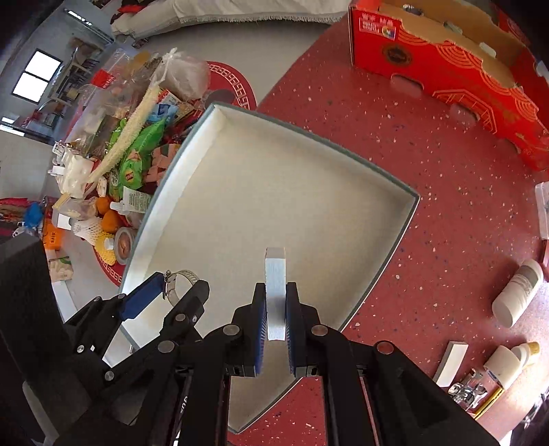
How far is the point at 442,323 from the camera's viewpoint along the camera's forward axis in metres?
0.142

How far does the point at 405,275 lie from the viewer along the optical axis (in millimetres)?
157

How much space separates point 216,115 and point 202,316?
0.209 meters

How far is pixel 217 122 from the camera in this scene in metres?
0.195

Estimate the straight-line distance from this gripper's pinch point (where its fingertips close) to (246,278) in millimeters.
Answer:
67

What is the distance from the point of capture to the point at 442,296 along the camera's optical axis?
0.145 metres

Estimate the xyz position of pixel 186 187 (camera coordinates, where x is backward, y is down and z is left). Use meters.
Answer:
(-0.213, -0.052, 0.099)

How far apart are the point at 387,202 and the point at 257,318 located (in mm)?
135

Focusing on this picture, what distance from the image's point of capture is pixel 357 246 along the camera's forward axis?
0.542ft

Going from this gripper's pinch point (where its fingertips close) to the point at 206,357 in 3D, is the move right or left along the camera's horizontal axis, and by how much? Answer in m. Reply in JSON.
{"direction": "left", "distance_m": 0.024}

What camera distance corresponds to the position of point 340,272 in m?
0.168

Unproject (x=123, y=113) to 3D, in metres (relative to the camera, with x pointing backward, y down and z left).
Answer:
(-0.420, -0.355, 0.448)

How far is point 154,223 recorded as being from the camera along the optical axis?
0.663ft

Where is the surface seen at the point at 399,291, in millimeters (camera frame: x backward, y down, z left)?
(-157, 50, -107)

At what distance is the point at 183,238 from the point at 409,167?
23.7 centimetres

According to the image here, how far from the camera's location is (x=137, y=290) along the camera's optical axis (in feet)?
0.467

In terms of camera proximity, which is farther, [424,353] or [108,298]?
[108,298]

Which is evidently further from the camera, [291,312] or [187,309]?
[187,309]

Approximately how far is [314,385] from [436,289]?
15.0cm

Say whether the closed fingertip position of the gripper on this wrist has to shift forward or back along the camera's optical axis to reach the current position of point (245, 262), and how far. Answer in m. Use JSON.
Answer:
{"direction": "forward", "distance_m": 0.062}

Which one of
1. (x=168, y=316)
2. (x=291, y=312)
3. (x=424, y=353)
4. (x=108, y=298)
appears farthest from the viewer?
(x=108, y=298)

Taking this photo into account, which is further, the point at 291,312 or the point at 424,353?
the point at 424,353

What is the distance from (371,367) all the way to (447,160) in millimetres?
201

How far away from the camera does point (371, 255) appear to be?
162mm

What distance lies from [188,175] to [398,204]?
0.672ft

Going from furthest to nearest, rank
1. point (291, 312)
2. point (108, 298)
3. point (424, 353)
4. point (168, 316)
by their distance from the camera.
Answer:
point (108, 298) → point (424, 353) → point (168, 316) → point (291, 312)

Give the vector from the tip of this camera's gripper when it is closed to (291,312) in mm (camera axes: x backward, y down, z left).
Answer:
(38, -1, -6)
